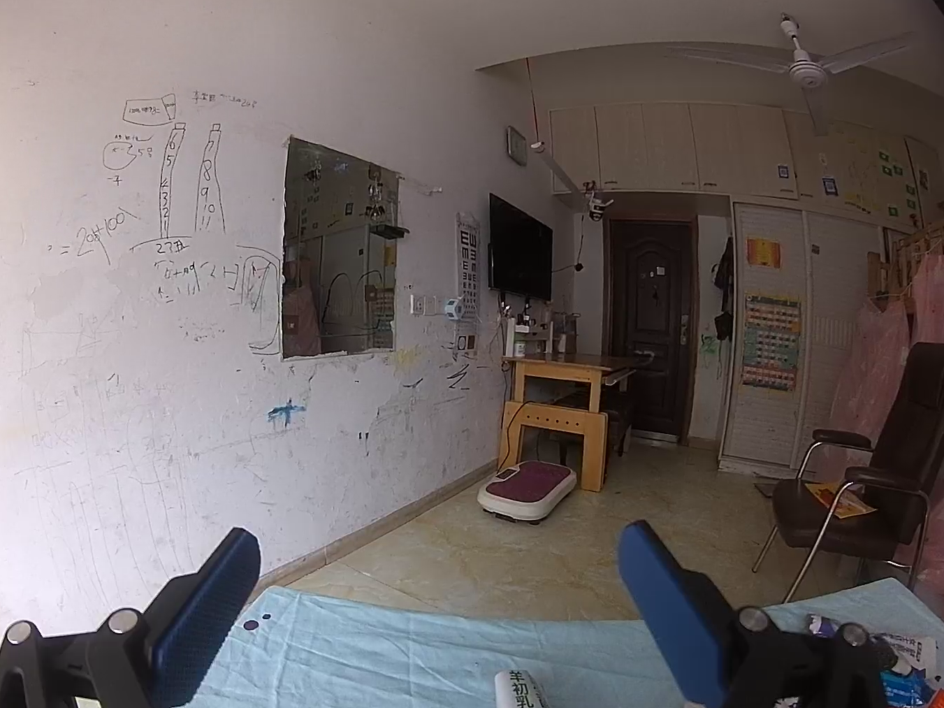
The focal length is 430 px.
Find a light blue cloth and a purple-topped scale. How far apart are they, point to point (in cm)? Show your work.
Light blue cloth: pixel (376, 672), depth ≈ 21.0 cm
Purple-topped scale: pixel (527, 490), depth ≈ 204.2 cm
Offset in the image plane ≈ 54.1 cm
Depth offset = 204.2 − 21.0 = 183.2 cm
Total distance = √(offset in the image plane² + depth offset²) = √(54.1² + 183.2²) = 191.0 cm
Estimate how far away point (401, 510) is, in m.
1.923
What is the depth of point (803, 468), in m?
1.193
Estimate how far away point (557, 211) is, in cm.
302.4
